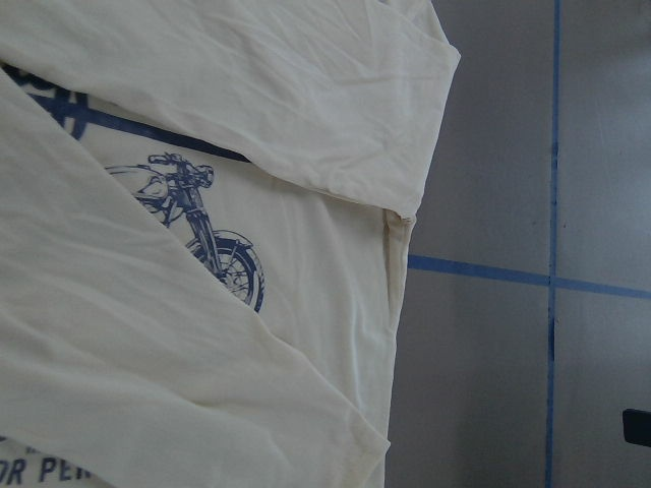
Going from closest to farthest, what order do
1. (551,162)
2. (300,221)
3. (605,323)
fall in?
(300,221)
(551,162)
(605,323)

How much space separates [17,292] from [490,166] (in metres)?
0.348

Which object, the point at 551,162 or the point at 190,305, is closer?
the point at 190,305

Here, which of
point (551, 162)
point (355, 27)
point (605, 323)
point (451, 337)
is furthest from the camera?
point (605, 323)

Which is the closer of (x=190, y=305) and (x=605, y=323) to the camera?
(x=190, y=305)

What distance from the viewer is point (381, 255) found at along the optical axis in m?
0.320

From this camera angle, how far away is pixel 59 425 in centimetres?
19.8

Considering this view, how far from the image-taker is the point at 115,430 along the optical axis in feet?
0.687

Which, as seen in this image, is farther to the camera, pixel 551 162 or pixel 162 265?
pixel 551 162

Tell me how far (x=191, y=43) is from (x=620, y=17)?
0.575 m

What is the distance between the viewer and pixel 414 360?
0.335 meters

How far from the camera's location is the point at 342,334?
0.295m

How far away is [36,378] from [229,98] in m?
0.162

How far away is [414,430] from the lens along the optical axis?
33.2 centimetres

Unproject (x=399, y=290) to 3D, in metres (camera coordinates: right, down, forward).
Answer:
(0.050, 0.030, 0.322)

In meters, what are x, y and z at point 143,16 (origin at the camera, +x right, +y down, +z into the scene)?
(-0.089, -0.112, 0.230)

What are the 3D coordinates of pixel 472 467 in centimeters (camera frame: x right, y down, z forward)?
(11.4, 17.2, 36.9)

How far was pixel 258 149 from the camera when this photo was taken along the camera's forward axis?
0.856 feet

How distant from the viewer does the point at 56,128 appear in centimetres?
20.4

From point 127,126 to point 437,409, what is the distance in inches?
10.96

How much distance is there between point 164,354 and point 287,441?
88 millimetres

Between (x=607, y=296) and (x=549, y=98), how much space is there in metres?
0.230

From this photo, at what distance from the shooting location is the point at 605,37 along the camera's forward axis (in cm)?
55.0
